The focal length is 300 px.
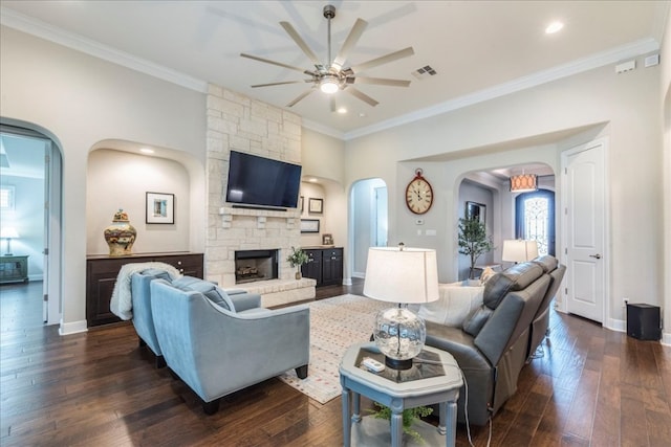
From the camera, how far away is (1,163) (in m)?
6.95

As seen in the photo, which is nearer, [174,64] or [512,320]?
[512,320]

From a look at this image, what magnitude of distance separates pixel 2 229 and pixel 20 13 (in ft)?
21.5

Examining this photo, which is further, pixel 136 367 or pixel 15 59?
pixel 15 59

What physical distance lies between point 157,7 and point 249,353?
358cm

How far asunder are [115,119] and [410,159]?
4.96 m

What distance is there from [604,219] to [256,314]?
185 inches

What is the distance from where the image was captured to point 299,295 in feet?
18.2

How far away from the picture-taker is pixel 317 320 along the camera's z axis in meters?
4.25

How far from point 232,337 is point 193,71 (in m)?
4.10

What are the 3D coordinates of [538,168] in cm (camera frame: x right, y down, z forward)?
(527, -144, 773)

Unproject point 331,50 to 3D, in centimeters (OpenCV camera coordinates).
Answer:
(-5, -220, 379)

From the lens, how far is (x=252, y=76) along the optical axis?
4.54m

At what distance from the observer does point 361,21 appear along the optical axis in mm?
2350

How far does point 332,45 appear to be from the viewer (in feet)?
12.2

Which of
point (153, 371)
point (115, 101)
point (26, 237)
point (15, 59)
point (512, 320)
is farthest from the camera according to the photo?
point (26, 237)

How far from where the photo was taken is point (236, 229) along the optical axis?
17.0 feet

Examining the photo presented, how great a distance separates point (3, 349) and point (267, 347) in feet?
10.1

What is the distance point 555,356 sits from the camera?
3.10 m

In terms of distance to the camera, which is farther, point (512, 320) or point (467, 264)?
point (467, 264)

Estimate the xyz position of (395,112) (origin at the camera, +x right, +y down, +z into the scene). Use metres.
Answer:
(1.19, -2.19, 5.87)

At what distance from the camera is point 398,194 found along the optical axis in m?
6.29

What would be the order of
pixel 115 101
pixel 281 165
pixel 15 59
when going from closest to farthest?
pixel 15 59
pixel 115 101
pixel 281 165
